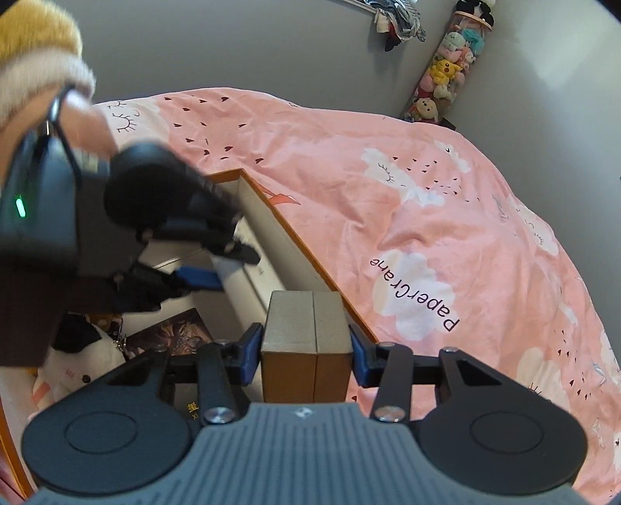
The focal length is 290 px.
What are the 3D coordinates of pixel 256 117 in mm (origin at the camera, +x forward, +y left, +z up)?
(504, 95, 273)

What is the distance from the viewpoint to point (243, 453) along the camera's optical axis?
4.3 cm

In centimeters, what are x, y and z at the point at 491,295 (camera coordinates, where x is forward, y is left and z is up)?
(35.1, -26.3, -5.0)

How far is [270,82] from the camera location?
124.9 centimetres

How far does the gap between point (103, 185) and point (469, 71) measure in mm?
2081

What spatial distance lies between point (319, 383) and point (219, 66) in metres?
1.381

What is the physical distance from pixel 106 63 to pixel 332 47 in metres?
1.086

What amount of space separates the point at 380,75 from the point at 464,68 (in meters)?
0.560

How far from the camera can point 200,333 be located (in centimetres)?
27.8

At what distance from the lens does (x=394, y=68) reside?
145.3 cm

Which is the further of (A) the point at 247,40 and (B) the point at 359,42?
(B) the point at 359,42

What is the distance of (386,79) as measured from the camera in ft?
4.964

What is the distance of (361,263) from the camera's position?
41.1 centimetres

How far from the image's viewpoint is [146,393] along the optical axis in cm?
5.8

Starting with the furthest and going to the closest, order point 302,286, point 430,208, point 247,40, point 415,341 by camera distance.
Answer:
point 247,40 > point 430,208 > point 415,341 > point 302,286

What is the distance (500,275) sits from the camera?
37.1cm

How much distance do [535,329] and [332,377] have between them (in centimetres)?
44.4

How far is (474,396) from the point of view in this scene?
0.183 feet

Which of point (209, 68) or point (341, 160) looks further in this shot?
point (209, 68)

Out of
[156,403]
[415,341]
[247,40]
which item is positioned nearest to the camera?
[156,403]

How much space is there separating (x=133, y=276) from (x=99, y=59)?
4.066 feet

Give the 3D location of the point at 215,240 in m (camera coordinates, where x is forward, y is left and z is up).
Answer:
(0.166, 0.053, 0.012)

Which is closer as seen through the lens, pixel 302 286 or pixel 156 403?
pixel 156 403
